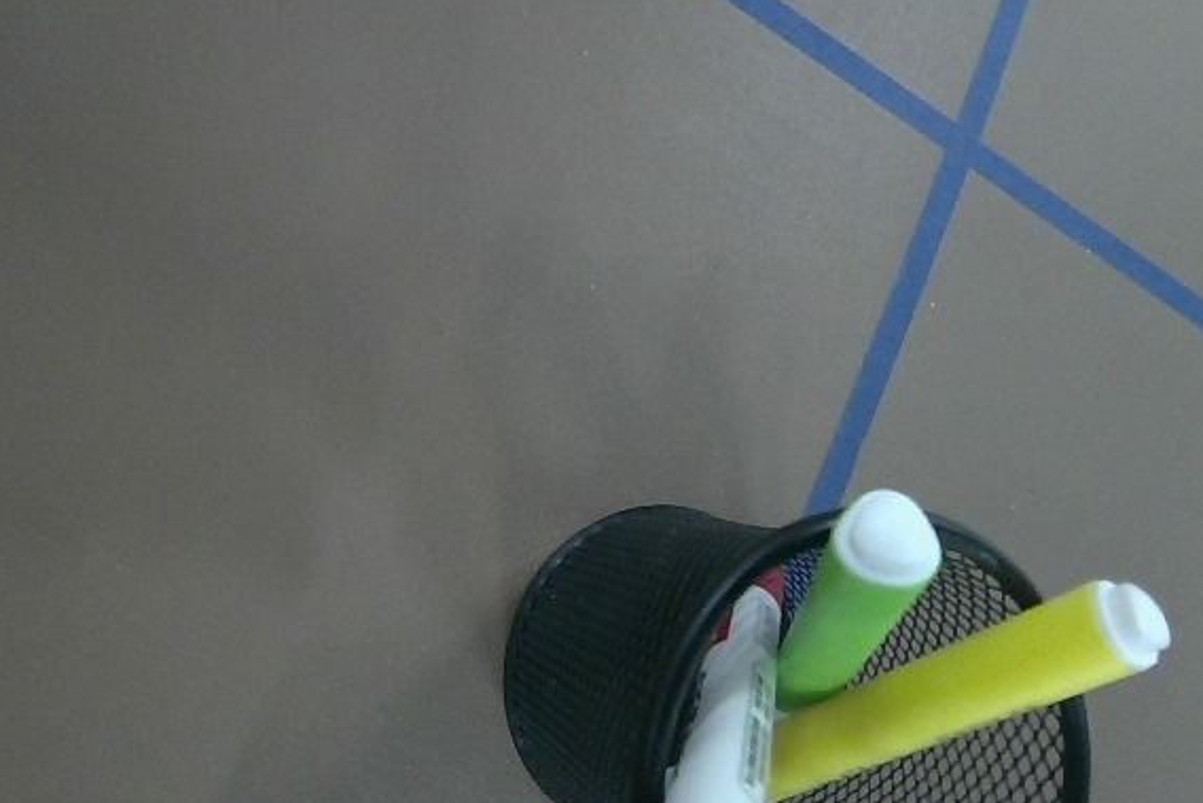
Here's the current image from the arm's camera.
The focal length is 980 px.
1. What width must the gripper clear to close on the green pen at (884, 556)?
around 0.015 meters
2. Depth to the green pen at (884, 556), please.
around 0.149 meters
